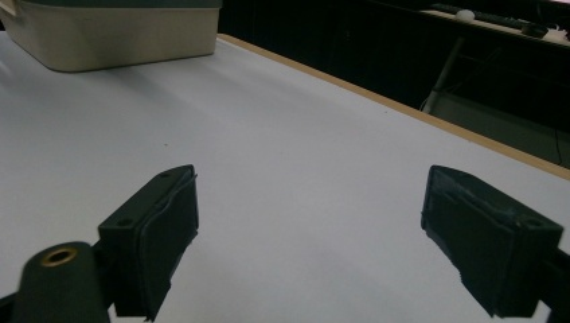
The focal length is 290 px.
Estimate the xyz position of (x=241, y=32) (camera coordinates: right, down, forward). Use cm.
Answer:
(-22.5, -66.8, 151.9)

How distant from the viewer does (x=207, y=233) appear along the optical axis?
19.1cm

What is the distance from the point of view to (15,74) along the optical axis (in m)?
0.33

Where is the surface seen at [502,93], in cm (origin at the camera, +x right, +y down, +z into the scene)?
(105.6, -32.9, 140.6)

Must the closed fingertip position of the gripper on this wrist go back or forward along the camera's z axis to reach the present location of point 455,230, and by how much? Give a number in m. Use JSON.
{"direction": "back", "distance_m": 0.030}

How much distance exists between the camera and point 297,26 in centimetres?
152.8

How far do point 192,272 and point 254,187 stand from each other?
0.282ft

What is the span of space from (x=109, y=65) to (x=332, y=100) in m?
0.30

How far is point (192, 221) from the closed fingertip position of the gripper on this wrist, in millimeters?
45

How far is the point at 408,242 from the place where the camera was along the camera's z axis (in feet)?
0.70

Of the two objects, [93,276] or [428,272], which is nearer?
[93,276]

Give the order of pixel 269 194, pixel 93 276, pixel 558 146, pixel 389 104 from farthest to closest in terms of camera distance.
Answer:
pixel 558 146, pixel 389 104, pixel 269 194, pixel 93 276

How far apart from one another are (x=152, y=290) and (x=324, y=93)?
40.0 cm

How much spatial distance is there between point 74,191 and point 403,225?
0.796 ft

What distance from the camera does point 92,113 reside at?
285mm

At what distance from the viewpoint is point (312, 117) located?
0.36 metres

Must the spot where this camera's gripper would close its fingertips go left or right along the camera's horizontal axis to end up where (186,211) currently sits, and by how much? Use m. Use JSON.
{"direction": "left", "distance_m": 0.038}

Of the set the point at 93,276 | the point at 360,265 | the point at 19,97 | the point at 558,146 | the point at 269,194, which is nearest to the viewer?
the point at 93,276

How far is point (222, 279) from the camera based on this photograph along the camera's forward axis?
16.7cm

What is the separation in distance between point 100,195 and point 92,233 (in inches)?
1.36

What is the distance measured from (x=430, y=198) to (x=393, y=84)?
1.77m

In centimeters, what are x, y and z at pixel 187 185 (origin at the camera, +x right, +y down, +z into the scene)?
(-2.9, 0.7, 8.8)

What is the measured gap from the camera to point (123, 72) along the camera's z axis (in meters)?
0.38

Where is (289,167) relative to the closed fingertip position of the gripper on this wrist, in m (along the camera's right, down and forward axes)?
(-0.004, -0.001, 0.154)

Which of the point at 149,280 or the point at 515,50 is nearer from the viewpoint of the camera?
the point at 149,280

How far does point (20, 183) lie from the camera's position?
0.20 meters

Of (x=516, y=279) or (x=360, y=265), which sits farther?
(x=360, y=265)
